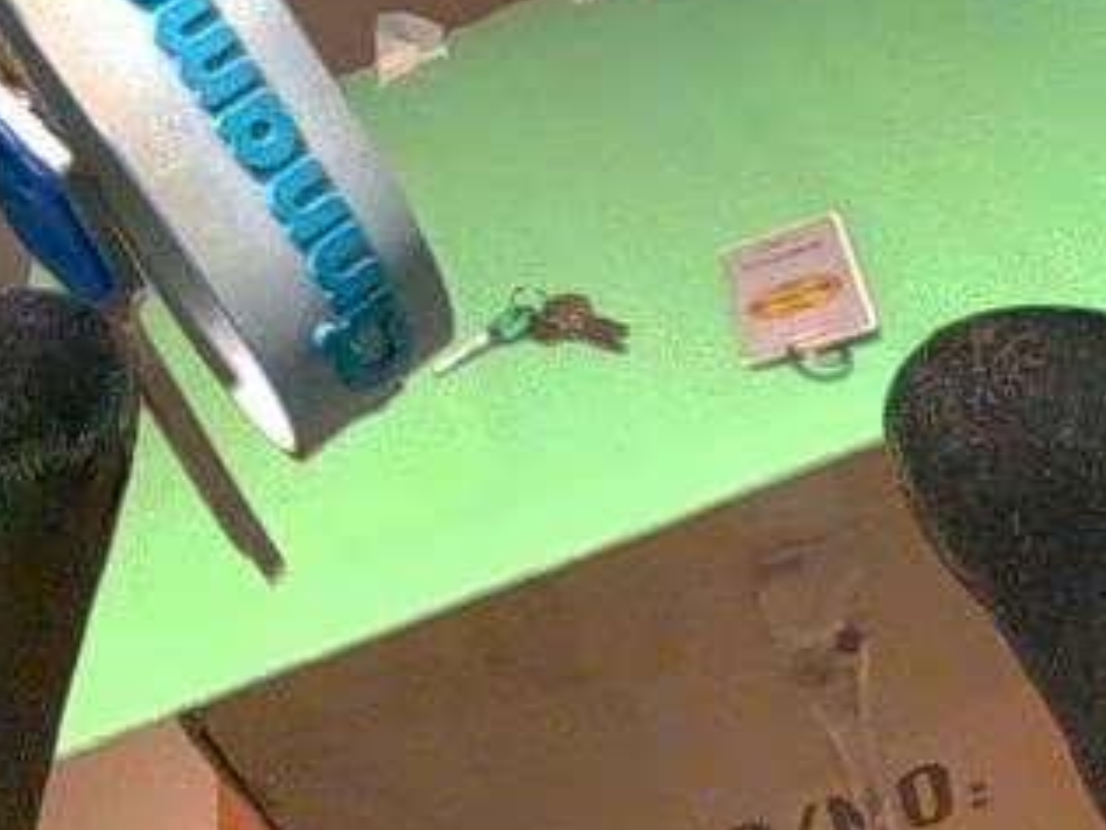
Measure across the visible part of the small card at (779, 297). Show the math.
Physical span ≈ 5.2 cm
Edge pixels: (733, 313), (859, 271)
Span in the image = √((859 − 733)² + (313 − 271)²) = 133 px
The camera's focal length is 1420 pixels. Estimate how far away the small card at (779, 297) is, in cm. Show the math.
Distance = focal length × physical span / span in the image = 1420 × 5.2 / 133 = 55.5 cm
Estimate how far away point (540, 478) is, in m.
0.561
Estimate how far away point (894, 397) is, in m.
0.101
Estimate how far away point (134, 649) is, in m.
0.571
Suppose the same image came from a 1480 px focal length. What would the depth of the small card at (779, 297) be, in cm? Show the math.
Distance = focal length × physical span / span in the image = 1480 × 5.2 / 133 = 57.9 cm
